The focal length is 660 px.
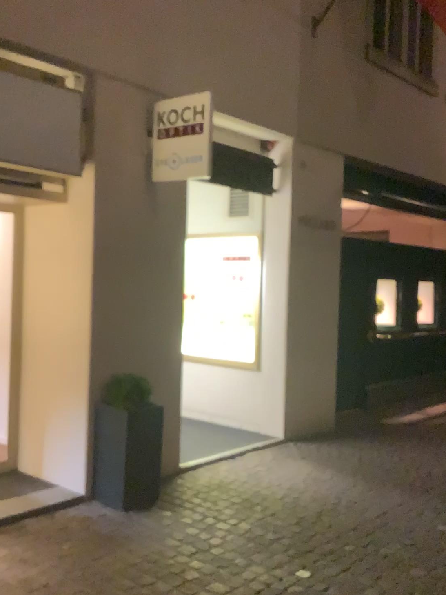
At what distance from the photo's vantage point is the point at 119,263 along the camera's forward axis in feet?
16.2

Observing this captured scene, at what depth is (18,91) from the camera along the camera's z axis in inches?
169

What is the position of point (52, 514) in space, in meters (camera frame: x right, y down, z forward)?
(-1.15, 1.46, 4.46)

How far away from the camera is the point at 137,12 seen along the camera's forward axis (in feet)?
16.1

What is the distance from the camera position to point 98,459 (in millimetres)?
4800

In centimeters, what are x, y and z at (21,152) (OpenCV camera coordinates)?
(-133, -95, 434)

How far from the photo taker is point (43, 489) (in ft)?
15.7

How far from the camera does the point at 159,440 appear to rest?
4.98 metres

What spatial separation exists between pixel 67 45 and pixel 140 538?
130 inches

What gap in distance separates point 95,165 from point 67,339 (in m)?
1.31

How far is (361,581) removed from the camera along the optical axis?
3.64 metres

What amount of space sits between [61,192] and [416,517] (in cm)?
342

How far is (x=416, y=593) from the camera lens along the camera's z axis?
11.4ft

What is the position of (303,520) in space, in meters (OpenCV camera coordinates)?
(0.55, 1.52, 4.51)

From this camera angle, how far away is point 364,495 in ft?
16.3
